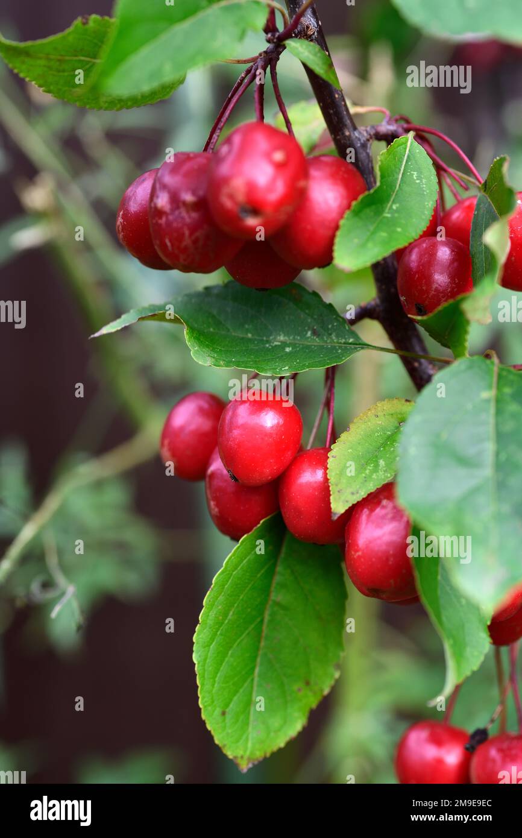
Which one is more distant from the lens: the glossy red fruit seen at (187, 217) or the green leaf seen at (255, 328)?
the green leaf

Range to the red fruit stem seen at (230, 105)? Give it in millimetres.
about 219 millimetres

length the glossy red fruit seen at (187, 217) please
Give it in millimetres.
about 22 millimetres

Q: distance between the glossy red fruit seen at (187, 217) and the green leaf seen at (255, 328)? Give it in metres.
about 0.050 metres

